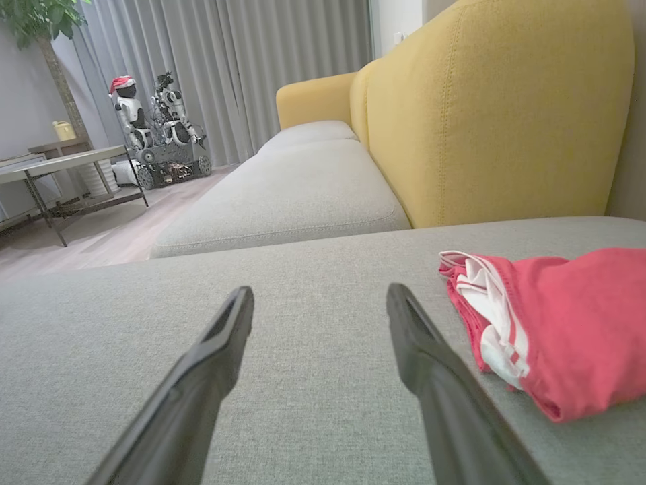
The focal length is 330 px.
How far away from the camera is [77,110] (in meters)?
3.062

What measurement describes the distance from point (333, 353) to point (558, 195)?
511 mm

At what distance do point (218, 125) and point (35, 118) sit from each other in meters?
1.605

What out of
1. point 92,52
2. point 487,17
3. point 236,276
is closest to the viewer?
point 236,276

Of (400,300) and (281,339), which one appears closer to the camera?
(400,300)

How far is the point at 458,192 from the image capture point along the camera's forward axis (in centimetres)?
56.9

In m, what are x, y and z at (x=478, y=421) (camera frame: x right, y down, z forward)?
(0.030, 0.034, 0.061)

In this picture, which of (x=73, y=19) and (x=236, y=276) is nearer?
(x=236, y=276)

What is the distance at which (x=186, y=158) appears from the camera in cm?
333.0

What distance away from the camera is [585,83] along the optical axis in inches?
19.13

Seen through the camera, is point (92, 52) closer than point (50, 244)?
No

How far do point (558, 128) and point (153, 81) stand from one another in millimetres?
3926

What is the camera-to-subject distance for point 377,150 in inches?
48.25

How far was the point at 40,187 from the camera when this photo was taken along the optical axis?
2.411 m

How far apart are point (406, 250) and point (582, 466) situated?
266 mm

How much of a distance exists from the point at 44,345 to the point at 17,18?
3661mm

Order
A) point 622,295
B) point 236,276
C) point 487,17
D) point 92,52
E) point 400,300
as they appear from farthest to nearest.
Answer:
1. point 92,52
2. point 487,17
3. point 236,276
4. point 622,295
5. point 400,300

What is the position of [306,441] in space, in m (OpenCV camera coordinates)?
(-0.010, 0.119, 0.189)

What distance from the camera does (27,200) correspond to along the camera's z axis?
229.6cm

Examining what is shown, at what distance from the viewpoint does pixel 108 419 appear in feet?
0.722

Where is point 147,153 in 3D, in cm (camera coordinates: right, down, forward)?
(-166.9, -84.6, 318.0)

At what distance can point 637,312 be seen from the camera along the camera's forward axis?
208 millimetres

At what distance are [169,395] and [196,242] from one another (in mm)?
645
